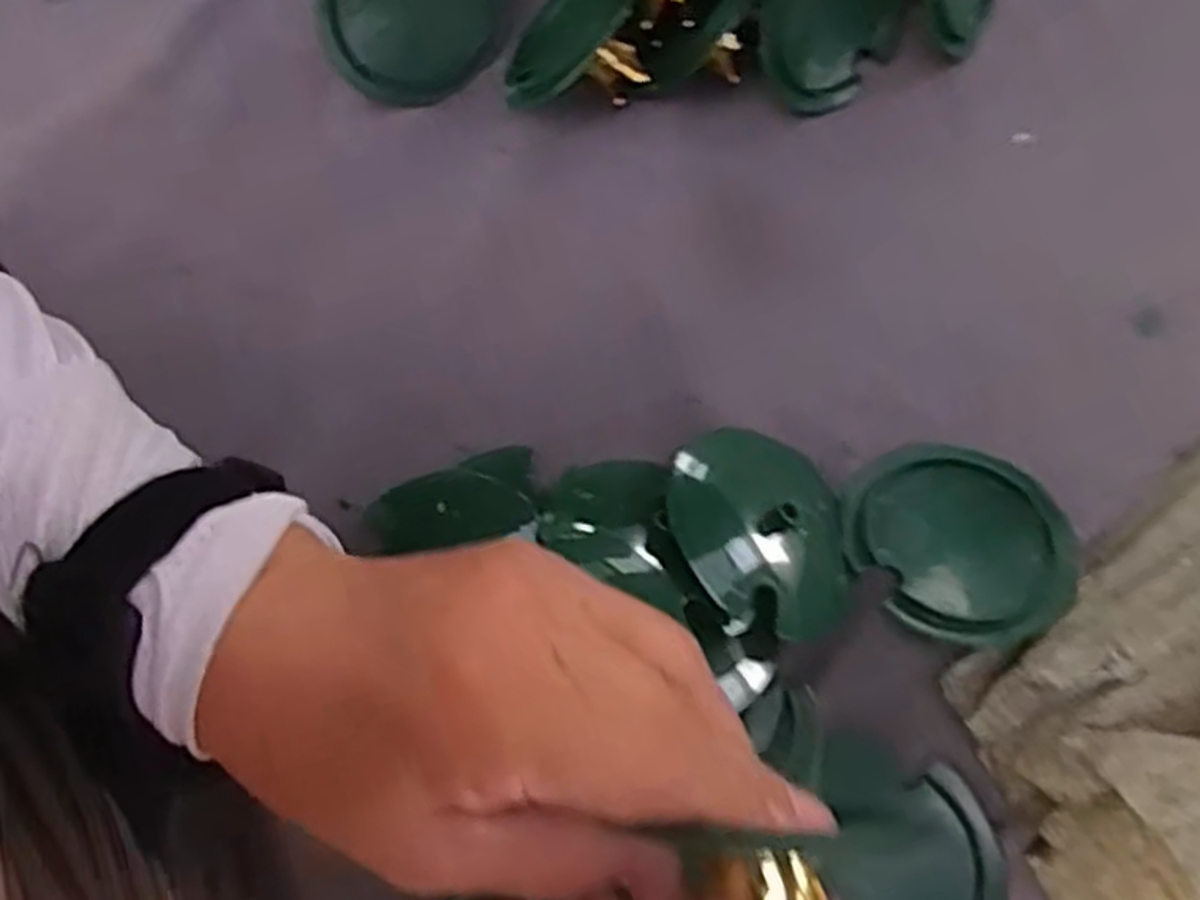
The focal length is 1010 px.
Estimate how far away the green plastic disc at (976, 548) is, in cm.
35.4
